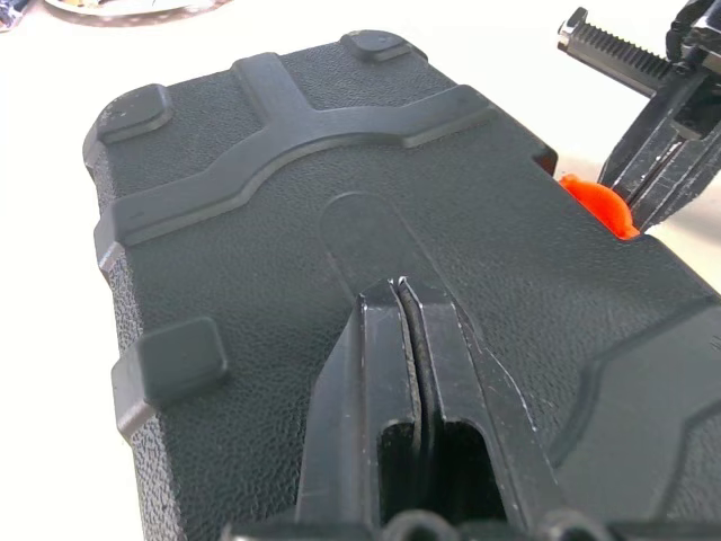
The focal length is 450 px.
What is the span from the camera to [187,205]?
128 mm

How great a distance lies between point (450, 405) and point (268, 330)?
0.056m

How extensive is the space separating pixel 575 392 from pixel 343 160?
0.092 metres

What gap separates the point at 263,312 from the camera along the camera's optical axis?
0.108m

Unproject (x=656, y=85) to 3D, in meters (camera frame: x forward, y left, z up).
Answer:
(0.156, -0.106, 0.067)

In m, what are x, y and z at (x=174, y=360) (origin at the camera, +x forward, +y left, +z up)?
(0.099, 0.042, -0.020)

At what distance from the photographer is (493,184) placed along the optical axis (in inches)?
5.23

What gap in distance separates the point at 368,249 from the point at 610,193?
0.077 m

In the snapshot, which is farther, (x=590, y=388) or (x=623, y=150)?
(x=623, y=150)

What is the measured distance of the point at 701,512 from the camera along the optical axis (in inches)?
3.29

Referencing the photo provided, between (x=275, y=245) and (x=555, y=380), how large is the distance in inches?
3.03

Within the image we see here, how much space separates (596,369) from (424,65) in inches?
5.01

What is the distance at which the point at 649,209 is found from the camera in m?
0.144

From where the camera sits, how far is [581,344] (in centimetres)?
10.3

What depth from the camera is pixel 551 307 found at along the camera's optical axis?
0.108 meters

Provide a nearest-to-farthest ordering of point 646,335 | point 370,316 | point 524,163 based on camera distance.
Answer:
1. point 370,316
2. point 646,335
3. point 524,163

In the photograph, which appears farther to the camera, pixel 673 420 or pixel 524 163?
pixel 524 163

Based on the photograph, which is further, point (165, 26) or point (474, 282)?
point (165, 26)

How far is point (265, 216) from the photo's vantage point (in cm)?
12.6

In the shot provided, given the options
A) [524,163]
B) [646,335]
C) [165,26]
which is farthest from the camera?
[165,26]

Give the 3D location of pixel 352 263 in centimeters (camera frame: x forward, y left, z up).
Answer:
(11.8, 0.2, 0.2)

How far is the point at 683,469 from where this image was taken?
88 millimetres

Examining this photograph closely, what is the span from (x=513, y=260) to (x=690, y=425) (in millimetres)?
52
